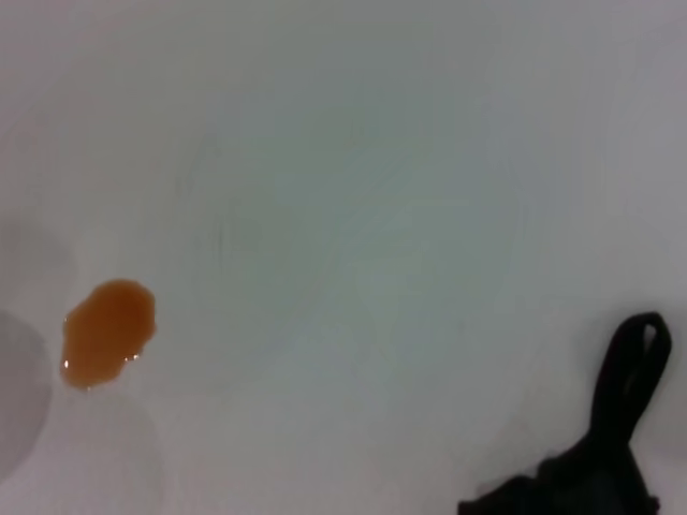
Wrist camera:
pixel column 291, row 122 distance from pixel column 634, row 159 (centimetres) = 14.2
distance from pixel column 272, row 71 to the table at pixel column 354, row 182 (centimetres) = 6.7
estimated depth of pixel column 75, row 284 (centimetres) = 27.7
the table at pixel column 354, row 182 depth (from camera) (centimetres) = 27.3
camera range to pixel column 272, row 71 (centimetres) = 29.4
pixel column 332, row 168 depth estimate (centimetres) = 27.7
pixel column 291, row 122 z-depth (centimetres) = 28.6
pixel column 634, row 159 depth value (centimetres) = 25.8
